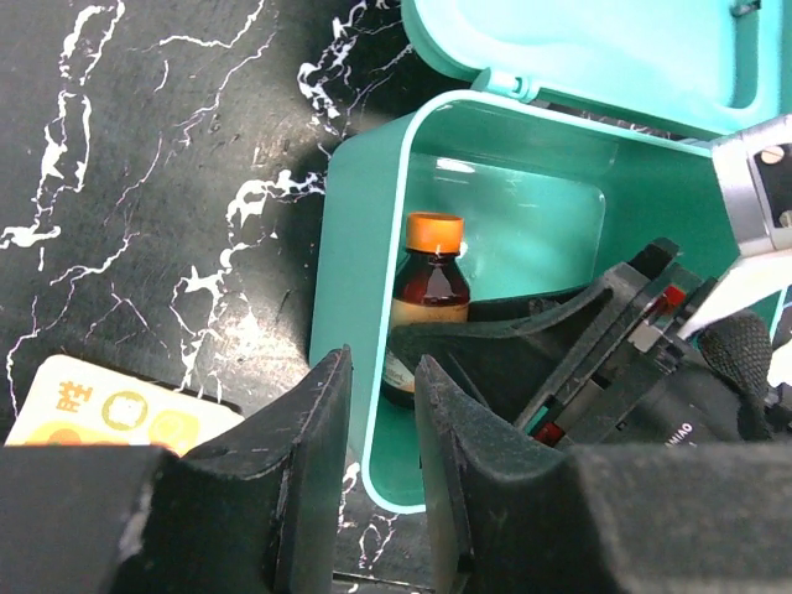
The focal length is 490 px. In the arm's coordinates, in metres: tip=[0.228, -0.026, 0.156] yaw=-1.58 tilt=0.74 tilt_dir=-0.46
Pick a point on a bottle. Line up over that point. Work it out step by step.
Bottle: pixel (430, 285)
Where the gripper would land: (293, 282)
Gap right in the image: about 0.054 m
Gap up in the image: about 0.007 m
Image right, in the arm's axes = (cos(yaw), sin(yaw)) = (cos(-1.58), sin(-1.58)) = (-0.009, -1.000)
Image up, in the arm's axes = (-sin(yaw), cos(yaw)) = (1.000, -0.009)
Move = gap right * image right + gap up * image up = 0.054 * (-0.009, -1.000) + 0.007 * (1.000, -0.009) = (0.007, -0.054) m
Target = tip + move = (0.228, -0.026) + (0.007, -0.054) = (0.235, -0.080) m
Length of the move = sqrt(0.007^2 + (-0.054)^2) = 0.054 m
Lined up before the move (within 0.02 m)? 0.054 >= 0.02, so no
